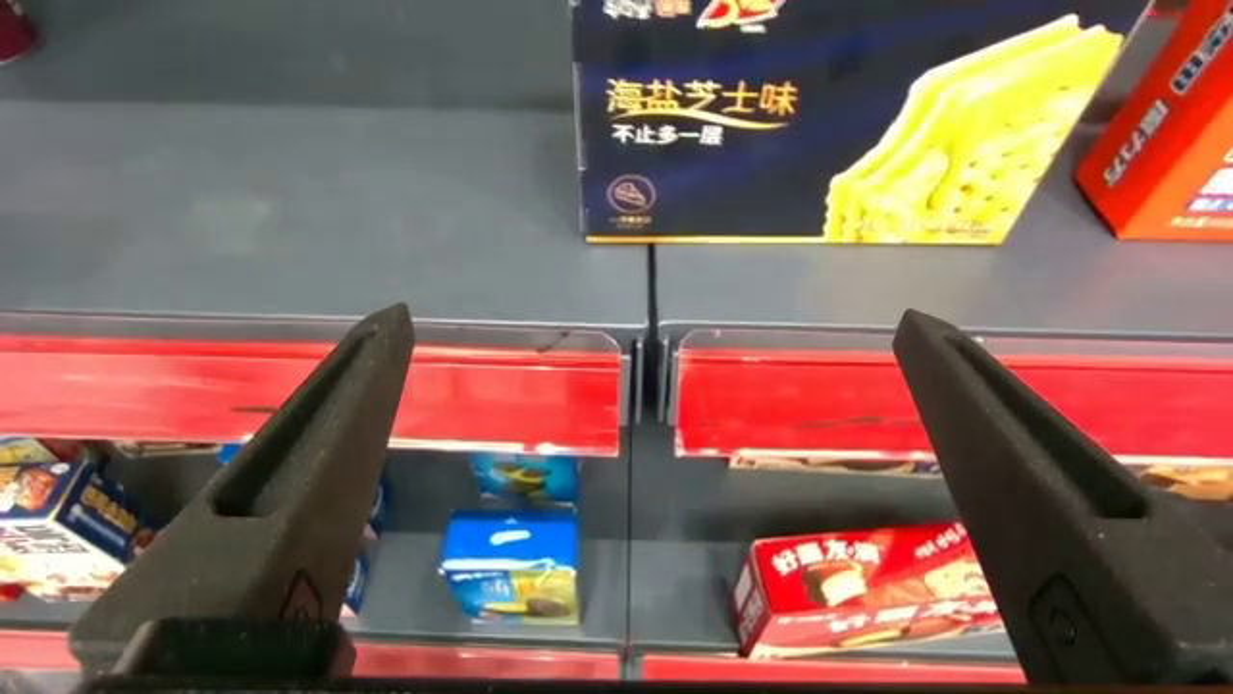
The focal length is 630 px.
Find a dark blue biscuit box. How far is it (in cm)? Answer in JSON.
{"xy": [511, 548], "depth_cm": 44.8}
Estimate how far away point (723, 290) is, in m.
0.224
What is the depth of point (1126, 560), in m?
0.068
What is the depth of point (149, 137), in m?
0.304
